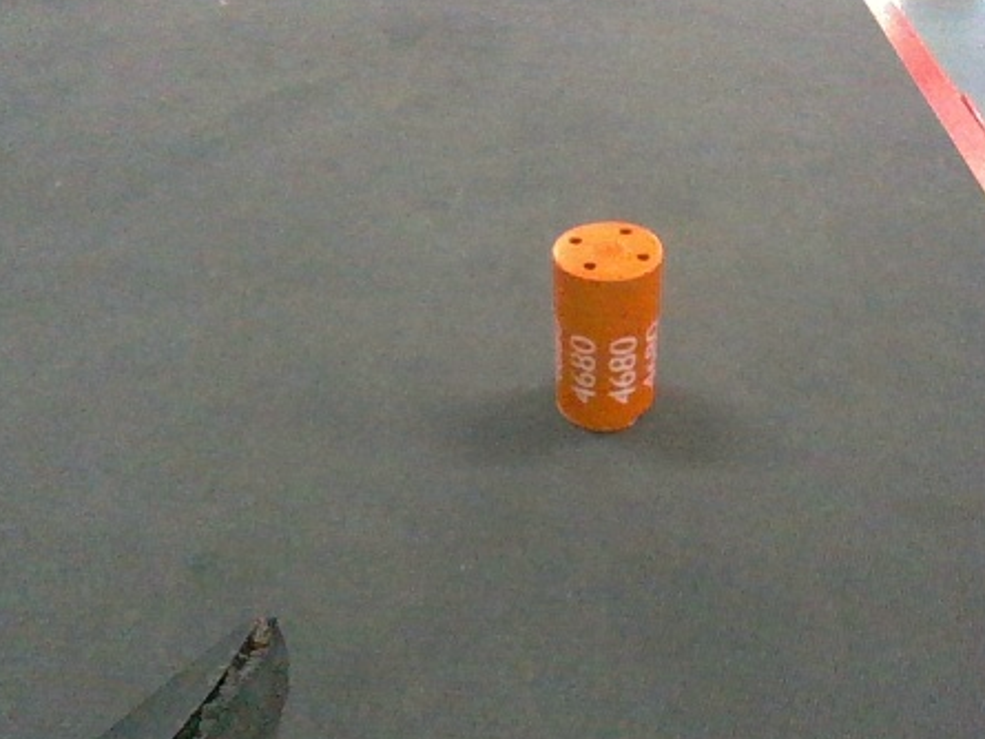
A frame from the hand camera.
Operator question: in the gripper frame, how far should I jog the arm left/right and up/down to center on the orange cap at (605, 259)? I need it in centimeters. right by 0.4 cm, then down by 4.0 cm
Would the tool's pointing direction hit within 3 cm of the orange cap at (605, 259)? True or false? false
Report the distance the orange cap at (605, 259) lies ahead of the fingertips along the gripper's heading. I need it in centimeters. about 26.4 cm
